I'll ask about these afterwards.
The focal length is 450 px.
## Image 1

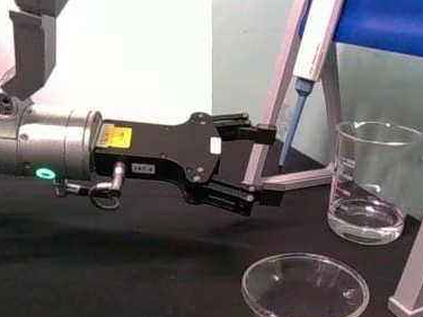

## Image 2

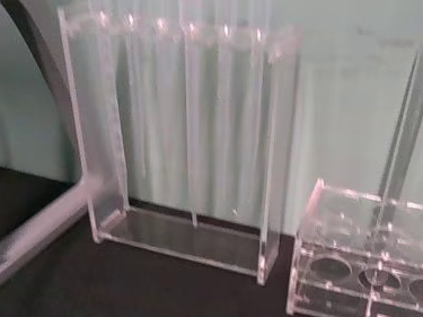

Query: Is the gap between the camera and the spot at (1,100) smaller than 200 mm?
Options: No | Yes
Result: No
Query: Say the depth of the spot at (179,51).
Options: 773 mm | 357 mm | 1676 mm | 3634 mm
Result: 357 mm
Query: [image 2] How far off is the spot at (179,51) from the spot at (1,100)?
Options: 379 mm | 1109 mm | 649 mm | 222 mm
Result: 222 mm
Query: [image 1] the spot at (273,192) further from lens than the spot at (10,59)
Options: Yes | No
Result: No
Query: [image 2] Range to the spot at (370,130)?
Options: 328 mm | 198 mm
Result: 328 mm
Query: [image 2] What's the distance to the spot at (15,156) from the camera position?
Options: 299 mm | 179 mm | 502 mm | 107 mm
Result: 502 mm
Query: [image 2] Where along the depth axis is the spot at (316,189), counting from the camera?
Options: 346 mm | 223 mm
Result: 346 mm
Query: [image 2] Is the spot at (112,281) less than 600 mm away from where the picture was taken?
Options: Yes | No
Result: Yes
